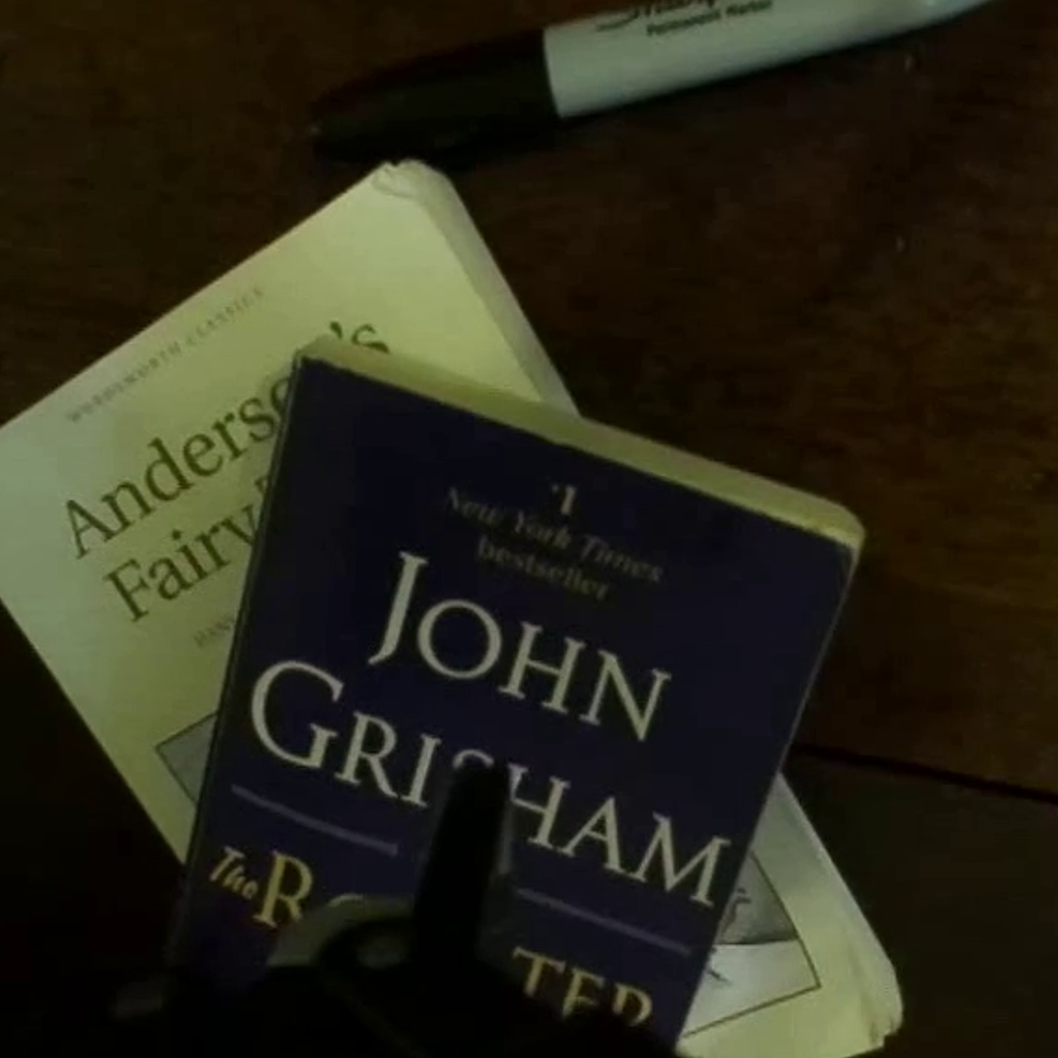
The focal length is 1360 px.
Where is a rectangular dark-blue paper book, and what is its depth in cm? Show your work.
Pixel: (543, 595)
Opposite edges: (233, 652), (773, 778)
Size in the image = sqrt((773 - 233)^2 + (778 - 652)^2) = 555 px
Real size ≈ 10.4 cm
Distance from the camera = focal length * real size / size in the image = 1360 * 10.4 / 555 = 25.5 cm
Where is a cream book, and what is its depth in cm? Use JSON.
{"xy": [97, 502], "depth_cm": 29.0}
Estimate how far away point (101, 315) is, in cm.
30.8
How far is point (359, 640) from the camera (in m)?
0.25
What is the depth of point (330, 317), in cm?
27.1
